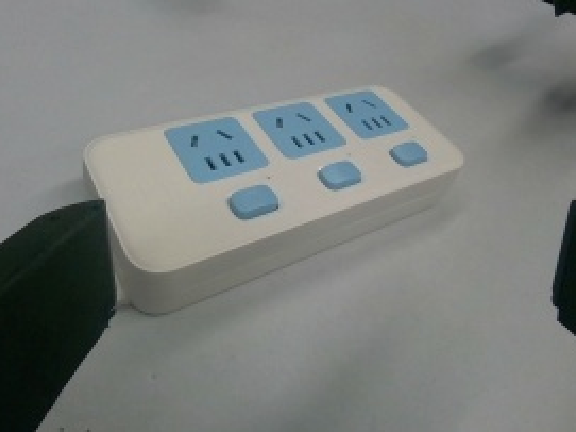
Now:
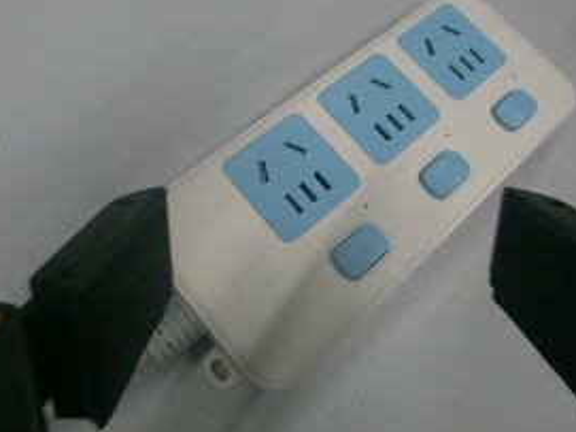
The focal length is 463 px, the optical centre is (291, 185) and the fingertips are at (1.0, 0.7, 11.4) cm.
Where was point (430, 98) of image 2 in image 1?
[340, 133]
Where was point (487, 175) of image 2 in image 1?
[377, 185]
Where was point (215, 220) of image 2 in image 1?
[144, 158]
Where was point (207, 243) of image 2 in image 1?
[132, 169]
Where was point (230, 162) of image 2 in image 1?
[171, 131]
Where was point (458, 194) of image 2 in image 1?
[348, 190]
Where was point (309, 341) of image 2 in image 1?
[189, 249]
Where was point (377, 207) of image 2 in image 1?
[277, 180]
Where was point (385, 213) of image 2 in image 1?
[283, 185]
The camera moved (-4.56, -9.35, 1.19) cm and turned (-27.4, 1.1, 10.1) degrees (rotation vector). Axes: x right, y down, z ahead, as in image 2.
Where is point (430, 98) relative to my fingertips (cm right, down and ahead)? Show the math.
Same point in image 1: (340, 133)
Lens distortion: small
Corrected for the turn = (340, 133) rotated by (27.4, -1.1, -10.1) degrees = (306, -133)
Parallax in y = -133 - 98 = -231 px
Pixels from centre = -133 - 185 = -318 px
Depth = (focal length · move down - pixels from centre · move ahead) / parallax = (463 · (-9.35) - (-318) · 1.19) / (-231) = (-4329.05 - (-378.42)) / (-231) = -3950.63 / (-231) = 17.1 cm
Right of the camera = (x - centre x) · depth / focal length = (430 - 291) · 17.1 / 463 = 5.1 cm
Down from the camera = (y - centre y) · depth / focal length = (98 - 185) · 17.1 / 463 = -3.2 cm
Offset = (right, down, depth) - fingertips = (5.1, -3.2, 17.1) - (1.0, 0.7, 11.4) = (4.1, -3.9, 5.7) cm
If I closed now, would that point be between the fingertips? no
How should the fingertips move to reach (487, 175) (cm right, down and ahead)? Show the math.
Same point in image 1: (377, 185)
Lens distortion: small
Corrected for the turn = (377, 185) rotated by (27.4, -1.1, -10.1) degrees = (356, -71)
Parallax in y = -71 - 175 = -246 px
Pixels from centre = -71 - 185 = -256 px
Depth = (focal length · move down - pixels from centre · move ahead) / parallax = (463 · (-9.35) - (-256) · 1.19) / (-246) = (-4329.05 - (-304.64)) / (-246) = -4024.41 / (-246) = 16.4 cm
Right of the camera = (x - centre x) · depth / focal length = (487 - 291) · 16.4 / 463 = 6.9 cm
Down from the camera = (y - centre y) · depth / focal length = (175 - 185) · 16.4 / 463 = -0.4 cm
Offset = (right, down, depth) - fingertips = (6.9, -0.4, 16.4) - (1.0, 0.7, 11.4) = (5.9, -1.1, 5.0) cm
If I closed now, would that point be between the fingertips? no
